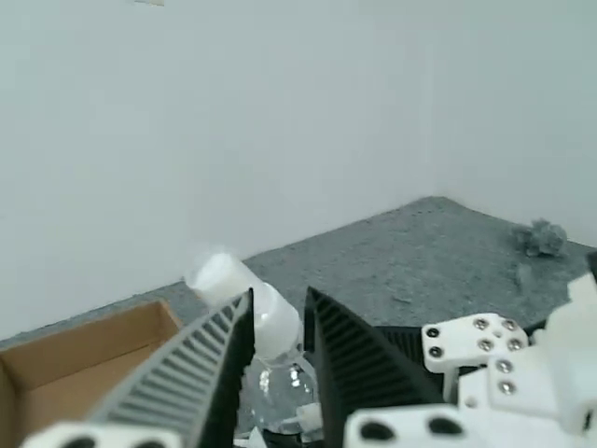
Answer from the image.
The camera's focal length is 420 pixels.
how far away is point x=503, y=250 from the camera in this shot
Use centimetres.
69.9 centimetres
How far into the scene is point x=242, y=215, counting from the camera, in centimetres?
71.2 centimetres
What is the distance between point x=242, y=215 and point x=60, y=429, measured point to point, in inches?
25.3 inches
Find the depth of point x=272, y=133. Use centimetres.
68.6 centimetres
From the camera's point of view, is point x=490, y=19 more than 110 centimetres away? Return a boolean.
false
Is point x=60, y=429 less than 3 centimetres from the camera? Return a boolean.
false
